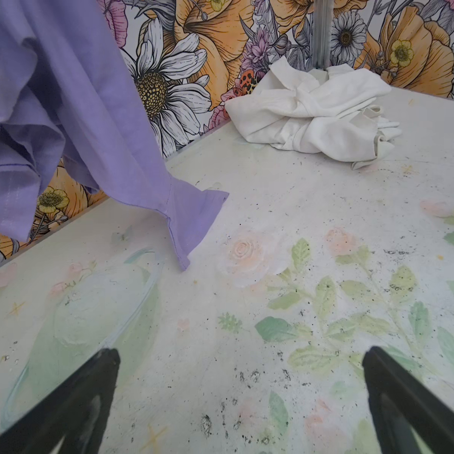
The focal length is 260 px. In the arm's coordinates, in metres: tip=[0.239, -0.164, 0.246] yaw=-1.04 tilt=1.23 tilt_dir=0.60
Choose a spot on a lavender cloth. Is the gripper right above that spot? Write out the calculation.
Lavender cloth: pixel (9, 78)
Going straight down, the gripper lands at: (282, 437)
Error right in the picture ≈ -0.162 m
Error up in the picture ≈ 0.177 m
Picture right, in the arm's axes = (cos(yaw), sin(yaw)) = (cos(-1.04), sin(-1.04)) = (0.506, -0.862)
Picture up, in the arm's axes = (-sin(yaw), cos(yaw)) = (0.862, 0.506)
Move = error right · picture right + error up · picture up = -0.162 · (0.506, -0.862) + 0.177 · (0.862, 0.506) = (0.071, 0.229) m
New position = tip + move = (0.239, -0.164) + (0.071, 0.229) = (0.310, 0.065) m
Distance to move = √(0.071² + 0.229²) = 0.240 m
Lined up (within 0.02 m)? 0.240 ≥ 0.02, so no
